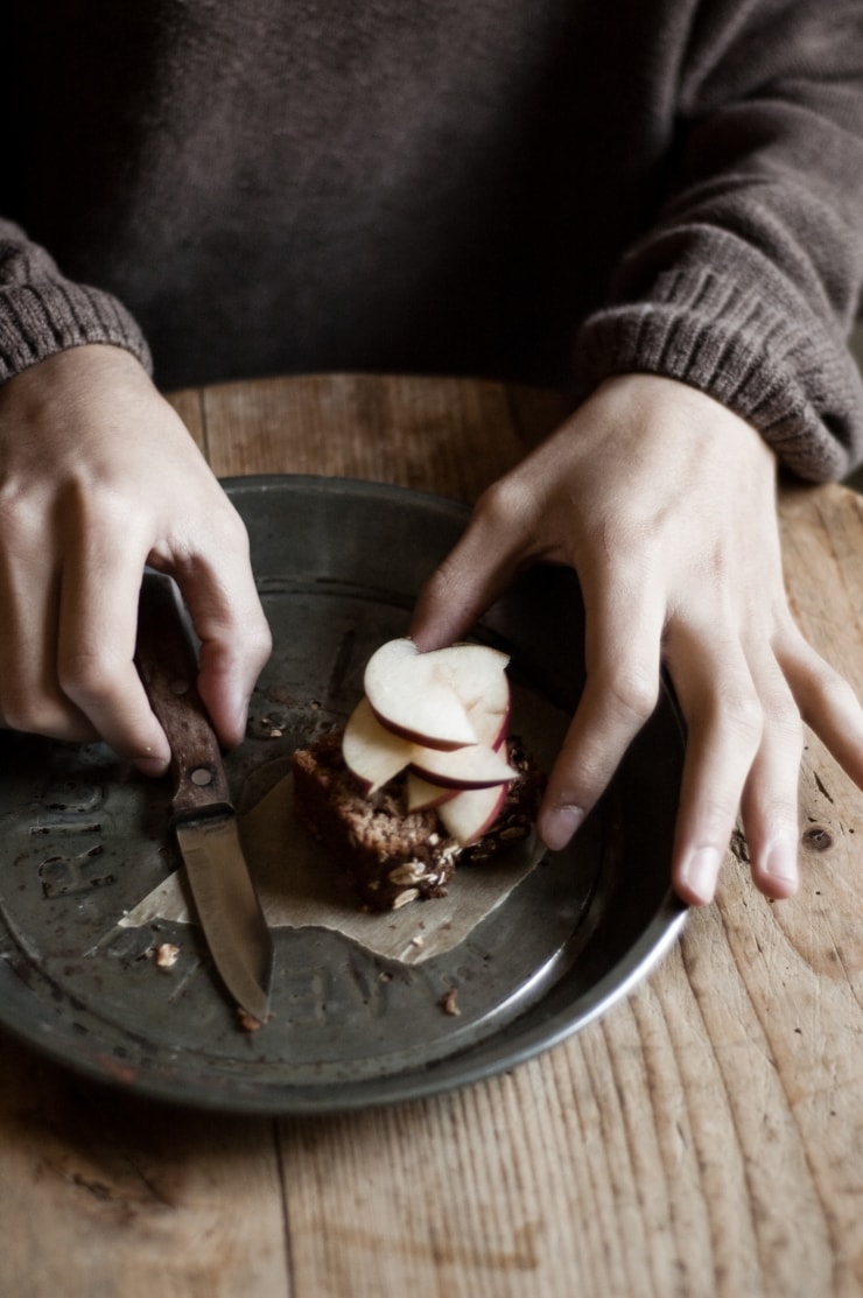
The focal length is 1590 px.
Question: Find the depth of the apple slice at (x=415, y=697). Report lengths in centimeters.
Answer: 51.6 cm

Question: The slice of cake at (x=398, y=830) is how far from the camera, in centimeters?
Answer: 50.6 cm

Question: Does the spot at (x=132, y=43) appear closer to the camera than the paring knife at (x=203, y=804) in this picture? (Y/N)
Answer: N

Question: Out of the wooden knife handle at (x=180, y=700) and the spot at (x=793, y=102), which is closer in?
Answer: the wooden knife handle at (x=180, y=700)

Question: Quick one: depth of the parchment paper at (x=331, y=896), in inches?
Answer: 20.2 in

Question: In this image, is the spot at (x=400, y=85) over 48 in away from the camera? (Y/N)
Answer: N

